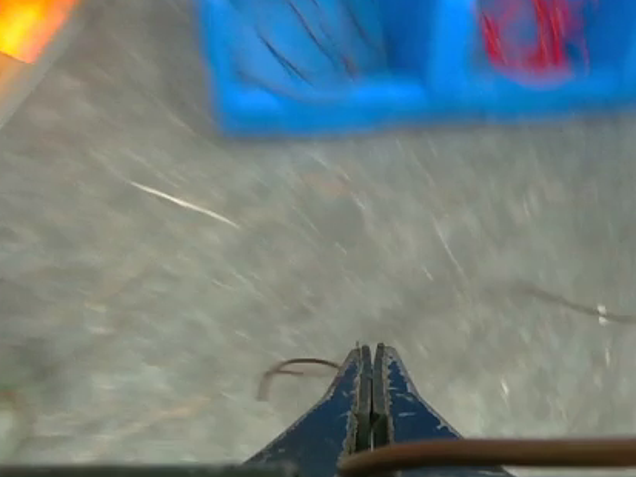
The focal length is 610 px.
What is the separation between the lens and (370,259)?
0.422 meters

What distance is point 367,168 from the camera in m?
0.449

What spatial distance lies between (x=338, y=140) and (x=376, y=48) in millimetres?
88

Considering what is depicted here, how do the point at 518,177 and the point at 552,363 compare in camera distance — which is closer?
the point at 552,363

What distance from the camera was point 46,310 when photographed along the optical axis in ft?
1.268

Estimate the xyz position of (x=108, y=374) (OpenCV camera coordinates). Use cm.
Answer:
(-12.7, 8.3, 37.6)

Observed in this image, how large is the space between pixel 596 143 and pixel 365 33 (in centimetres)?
20.8

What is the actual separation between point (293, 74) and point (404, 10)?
94 millimetres

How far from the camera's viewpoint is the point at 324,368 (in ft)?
1.280

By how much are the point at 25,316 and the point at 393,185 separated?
25.7 centimetres

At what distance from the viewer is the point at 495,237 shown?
1.442ft

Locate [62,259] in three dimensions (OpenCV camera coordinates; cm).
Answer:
(-16.1, 1.4, 40.0)

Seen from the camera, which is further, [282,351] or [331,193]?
[331,193]

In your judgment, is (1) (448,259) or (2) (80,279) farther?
(1) (448,259)

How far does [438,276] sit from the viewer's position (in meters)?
0.423

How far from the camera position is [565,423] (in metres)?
0.392

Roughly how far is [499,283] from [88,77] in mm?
327

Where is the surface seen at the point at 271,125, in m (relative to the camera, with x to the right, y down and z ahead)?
(-0.030, -0.075, 0.417)

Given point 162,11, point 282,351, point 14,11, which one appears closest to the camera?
point 282,351

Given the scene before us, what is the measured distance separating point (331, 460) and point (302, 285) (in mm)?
331

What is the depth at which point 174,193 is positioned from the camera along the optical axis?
0.425 metres

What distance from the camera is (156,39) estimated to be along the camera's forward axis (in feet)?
1.540

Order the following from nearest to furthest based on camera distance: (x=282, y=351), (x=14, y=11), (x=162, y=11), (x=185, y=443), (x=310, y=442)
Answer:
(x=310, y=442), (x=185, y=443), (x=282, y=351), (x=14, y=11), (x=162, y=11)
